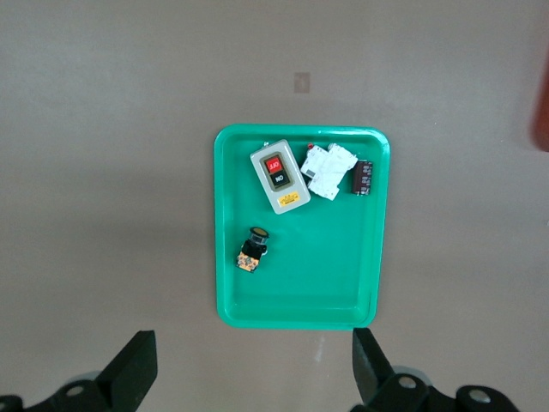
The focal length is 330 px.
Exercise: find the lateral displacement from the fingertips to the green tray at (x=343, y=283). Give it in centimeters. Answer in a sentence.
Lining my fingers up with the green tray takes a sideways move of 12.3cm to the right.
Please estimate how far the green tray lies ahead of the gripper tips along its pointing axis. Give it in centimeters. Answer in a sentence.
Projected onto the approach axis, the distance from the fingertips to the green tray comes to 39.6cm.
